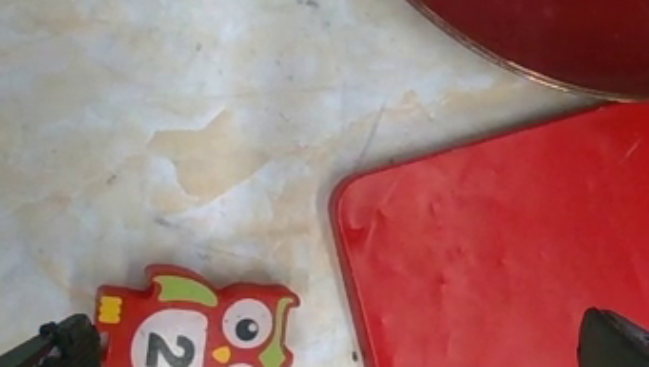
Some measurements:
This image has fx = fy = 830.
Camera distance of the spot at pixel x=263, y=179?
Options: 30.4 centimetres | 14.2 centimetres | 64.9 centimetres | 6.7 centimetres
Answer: 30.4 centimetres
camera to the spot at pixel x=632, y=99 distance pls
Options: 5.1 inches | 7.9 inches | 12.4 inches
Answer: 12.4 inches
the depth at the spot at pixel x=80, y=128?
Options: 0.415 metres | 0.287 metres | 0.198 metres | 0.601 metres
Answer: 0.287 metres
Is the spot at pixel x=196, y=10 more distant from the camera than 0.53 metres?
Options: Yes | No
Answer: No
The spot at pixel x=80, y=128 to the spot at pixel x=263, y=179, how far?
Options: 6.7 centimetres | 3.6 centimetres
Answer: 6.7 centimetres
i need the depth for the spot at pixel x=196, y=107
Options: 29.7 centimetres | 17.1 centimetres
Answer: 29.7 centimetres
